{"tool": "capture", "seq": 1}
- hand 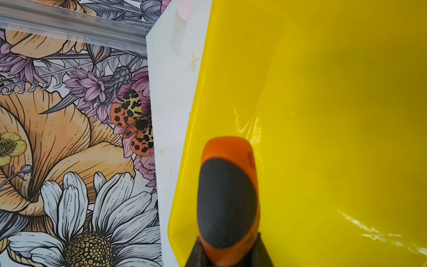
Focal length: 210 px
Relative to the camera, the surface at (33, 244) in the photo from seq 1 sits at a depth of 16.1 inches.
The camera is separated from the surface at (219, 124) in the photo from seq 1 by 7.6 inches.
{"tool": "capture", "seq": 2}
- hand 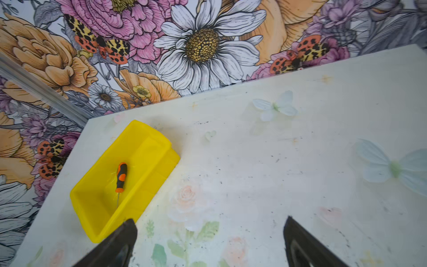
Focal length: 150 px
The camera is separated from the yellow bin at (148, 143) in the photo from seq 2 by 18.9 inches.
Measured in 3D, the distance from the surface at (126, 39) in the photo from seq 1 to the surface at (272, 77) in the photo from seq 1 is 17.3 inches.
